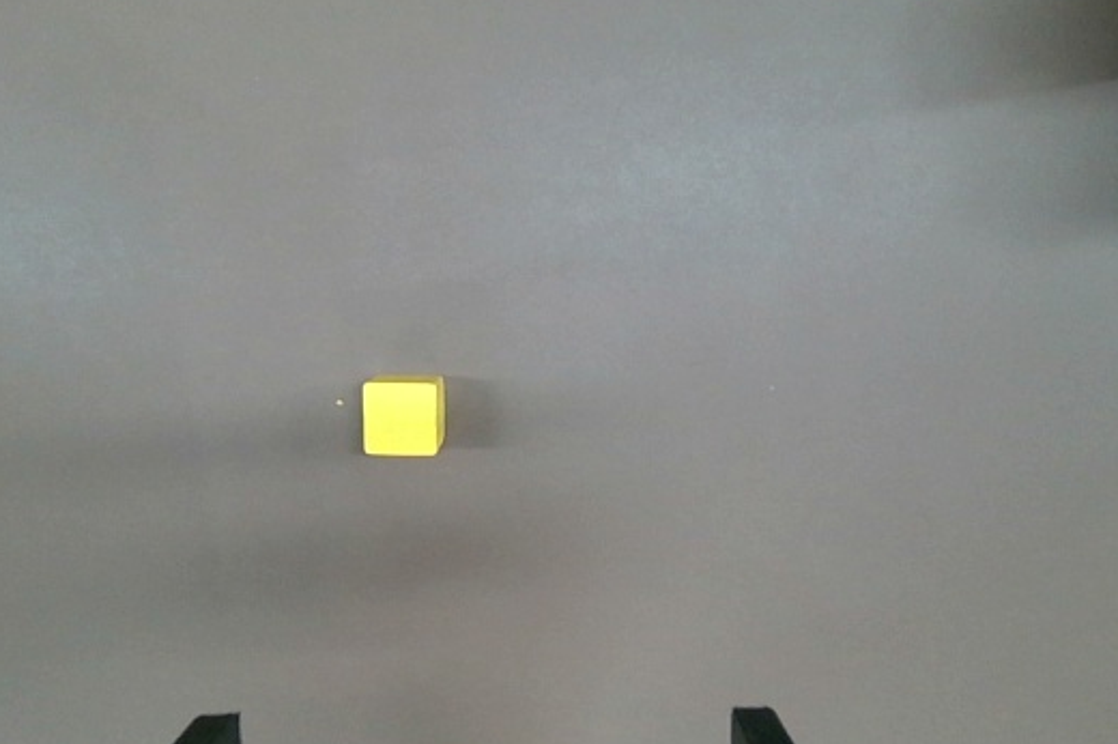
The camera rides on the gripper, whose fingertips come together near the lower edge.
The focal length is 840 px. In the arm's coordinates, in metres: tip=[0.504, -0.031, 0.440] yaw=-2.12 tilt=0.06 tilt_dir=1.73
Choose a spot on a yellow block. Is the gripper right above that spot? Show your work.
Yellow block: at (400, 407)
Where the gripper would land: (550, 410)
Offset right in the picture ≈ -0.097 m
Offset up in the picture ≈ 0.010 m
Picture right, in the arm's axes = (cos(yaw), sin(yaw)) = (cos(-2.12), sin(-2.12)) = (-0.522, -0.853)
Picture up, in the arm's axes = (-sin(yaw), cos(yaw)) = (0.853, -0.522)
Move = offset right * picture right + offset up * picture up = -0.097 * (-0.522, -0.853) + 0.010 * (0.853, -0.522) = (0.059, 0.078) m
New position = tip + move = (0.504, -0.031) + (0.059, 0.078) = (0.563, 0.047) m
Distance to move = sqrt(0.059^2 + 0.078^2) = 0.098 m
Lined up (within 0.02 m)? 0.098 >= 0.02, so no
